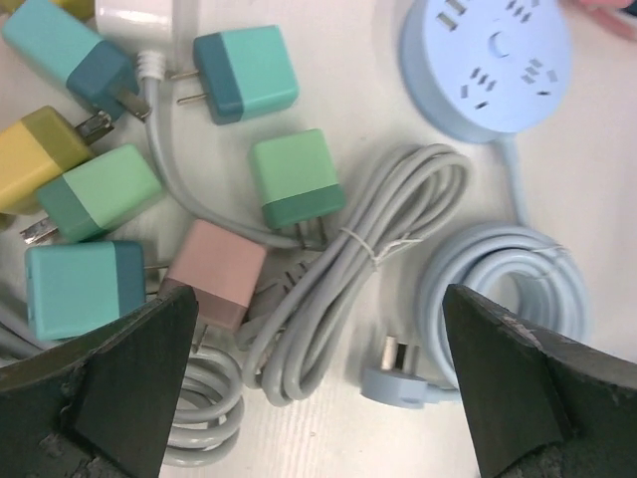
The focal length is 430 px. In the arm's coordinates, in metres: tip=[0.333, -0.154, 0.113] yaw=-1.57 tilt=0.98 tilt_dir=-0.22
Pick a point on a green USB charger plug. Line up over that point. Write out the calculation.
Green USB charger plug: at (240, 57)
Spot straight below the gripper: (275, 285)
Gap right in the image ≈ -0.019 m
Gap up in the image ≈ 0.115 m
Image right, in the arm's axes = (cos(yaw), sin(yaw)) = (cos(-1.57), sin(-1.57)) = (0.001, -1.000)
Image up, in the arm's axes = (-sin(yaw), cos(yaw)) = (1.000, 0.001)
Move = gap right · image right + gap up · image up = -0.019 · (0.001, -1.000) + 0.115 · (1.000, 0.001) = (0.115, 0.019) m
New position = tip + move = (0.333, -0.154) + (0.115, 0.019) = (0.448, -0.135) m
Length of the move = √(0.115² + 0.019²) = 0.117 m
Lined up already (within 0.02 m)? 0.117 ≥ 0.02, so no
